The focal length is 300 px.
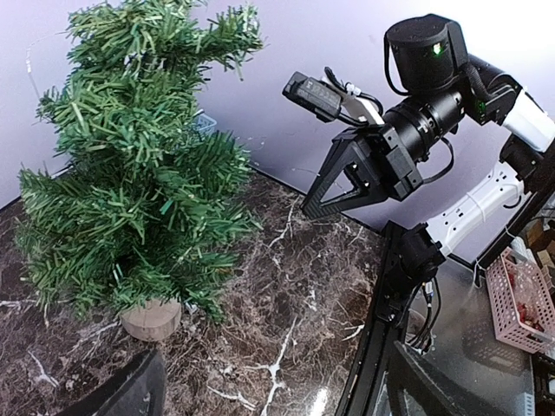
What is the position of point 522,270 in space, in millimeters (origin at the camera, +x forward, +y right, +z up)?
(568, 655, -160)

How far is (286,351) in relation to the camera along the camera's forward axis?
1.364 ft

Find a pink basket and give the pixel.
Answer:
(520, 303)

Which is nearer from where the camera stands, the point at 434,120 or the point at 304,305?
the point at 434,120

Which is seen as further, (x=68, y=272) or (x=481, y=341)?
(x=481, y=341)

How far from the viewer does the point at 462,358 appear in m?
0.458

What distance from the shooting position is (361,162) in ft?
0.843

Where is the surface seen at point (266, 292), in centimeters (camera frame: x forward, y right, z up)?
(48.9, -0.6, -14.0)

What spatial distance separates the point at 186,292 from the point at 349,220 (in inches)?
21.26

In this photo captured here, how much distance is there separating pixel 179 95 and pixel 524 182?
507 mm

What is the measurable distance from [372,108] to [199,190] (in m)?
0.167

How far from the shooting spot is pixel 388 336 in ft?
1.542

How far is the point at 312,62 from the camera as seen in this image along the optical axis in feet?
2.016

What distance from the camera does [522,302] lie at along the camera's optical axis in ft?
1.835

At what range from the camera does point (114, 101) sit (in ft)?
0.526

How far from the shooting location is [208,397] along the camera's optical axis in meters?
0.336

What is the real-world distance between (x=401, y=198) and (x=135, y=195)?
213mm

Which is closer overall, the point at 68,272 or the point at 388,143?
the point at 68,272
